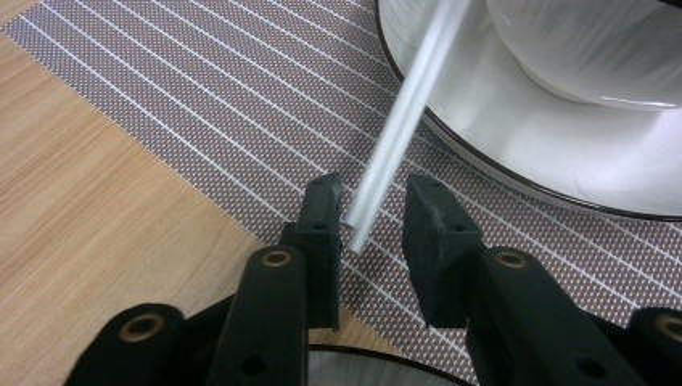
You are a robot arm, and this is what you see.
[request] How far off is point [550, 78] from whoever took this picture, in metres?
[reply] 0.123 metres
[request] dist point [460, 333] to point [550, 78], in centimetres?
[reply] 9.6 centimetres
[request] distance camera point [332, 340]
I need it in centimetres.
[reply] 12.1 centimetres
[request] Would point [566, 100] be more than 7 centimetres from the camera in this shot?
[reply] Yes
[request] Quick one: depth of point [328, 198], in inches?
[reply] 3.6 inches
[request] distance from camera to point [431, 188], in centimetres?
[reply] 9.4 centimetres
